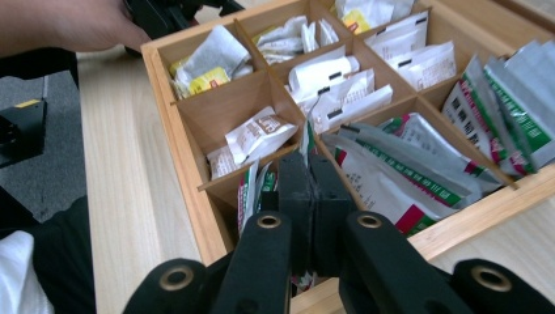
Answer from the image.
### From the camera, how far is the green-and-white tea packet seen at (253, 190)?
140 millimeters

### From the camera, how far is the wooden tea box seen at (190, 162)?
161 millimeters

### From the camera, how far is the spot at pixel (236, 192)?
165 millimeters

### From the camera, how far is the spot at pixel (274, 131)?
184 millimeters

